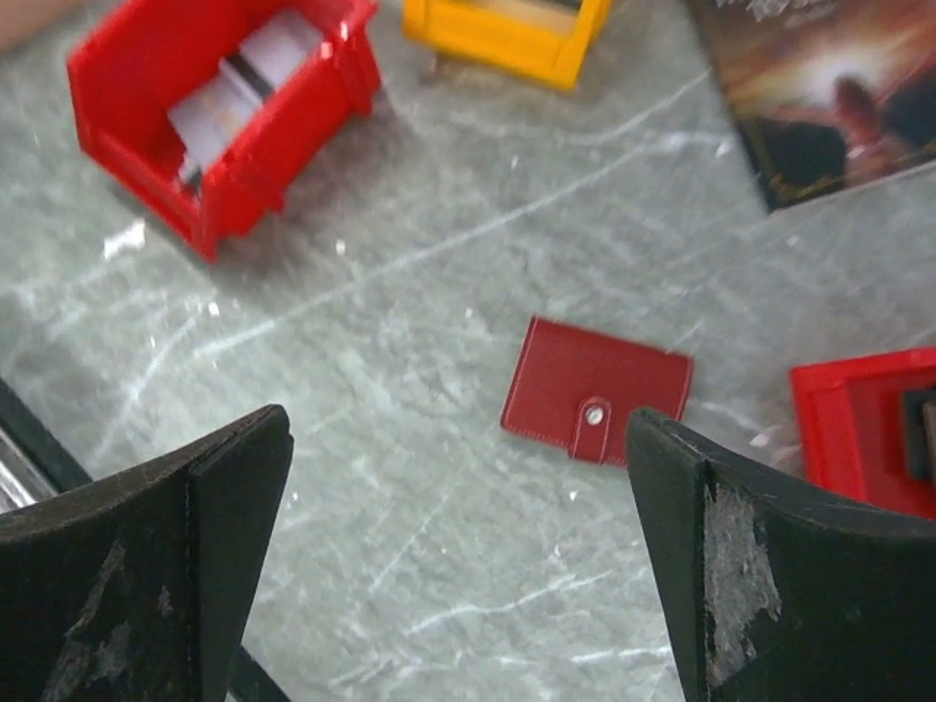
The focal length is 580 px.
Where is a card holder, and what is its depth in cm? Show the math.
Pixel: (579, 383)
Edge pixels: (580, 458), (613, 337)
Span in pixels = sqrt((613 - 580)**2 + (458 - 337)**2) = 125 px
Physical span ~ 7.7 cm
Distance from the camera = focal length * physical span / span in pixels = 580 * 7.7 / 125 = 35.7 cm
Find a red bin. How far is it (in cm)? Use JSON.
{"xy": [157, 50], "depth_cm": 35.6}
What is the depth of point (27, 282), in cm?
39.3
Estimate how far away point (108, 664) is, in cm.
7.4
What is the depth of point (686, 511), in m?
0.10
